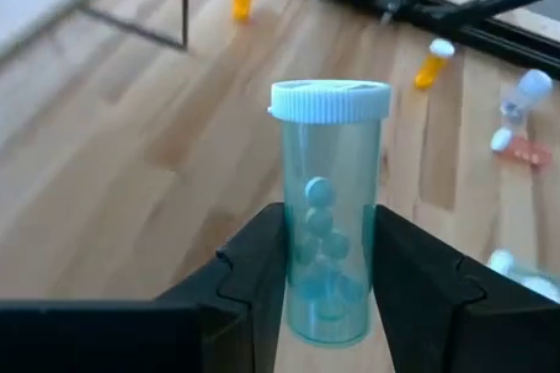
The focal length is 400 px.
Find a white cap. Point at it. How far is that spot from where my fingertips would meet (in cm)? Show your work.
Where the fingertips would meet: at (333, 224), depth ≈ 11.0 cm
White cap: at (309, 101), depth ≈ 8.5 cm
Forward = object depth − fingertip depth = 8.5 − 11.0 = -2.5 cm
Right of the fingertips ≈ -0.7 cm
Down from the fingertips ≈ -3.0 cm
Straight-line distance = √(forward² + right² + down²) = √((-2.5)² + (-0.7)² + (-3.0)²) = 4.0 cm
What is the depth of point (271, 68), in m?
0.47
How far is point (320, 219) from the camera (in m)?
0.09
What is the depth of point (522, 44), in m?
0.60
